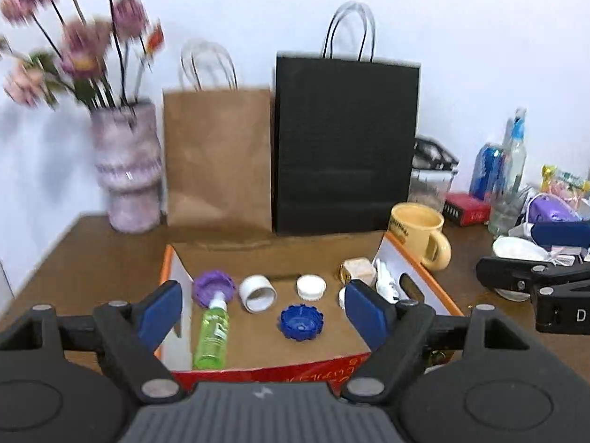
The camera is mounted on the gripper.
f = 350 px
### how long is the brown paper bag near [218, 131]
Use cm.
I'd say 35.4 cm.

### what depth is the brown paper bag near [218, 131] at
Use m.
It's about 0.633 m away.

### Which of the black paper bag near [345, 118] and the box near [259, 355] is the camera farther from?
The black paper bag is further away.

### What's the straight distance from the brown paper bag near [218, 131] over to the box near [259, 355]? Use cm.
They're about 40.5 cm apart.

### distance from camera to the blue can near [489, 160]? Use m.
The depth is 0.697 m.

